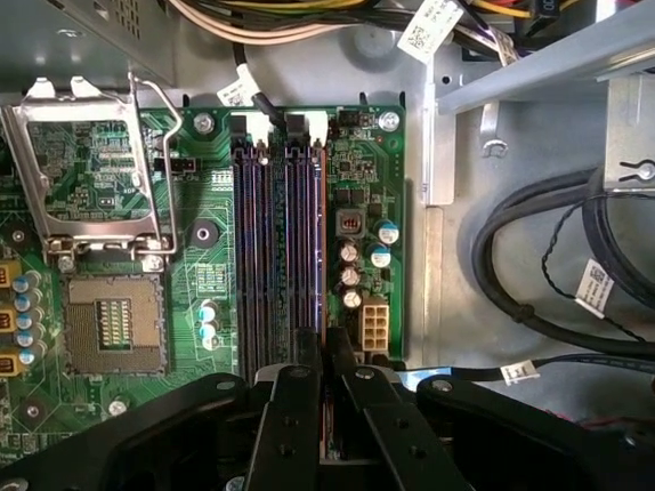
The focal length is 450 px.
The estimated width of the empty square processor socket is 0.04 metres.
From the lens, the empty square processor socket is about 0.18 metres away.
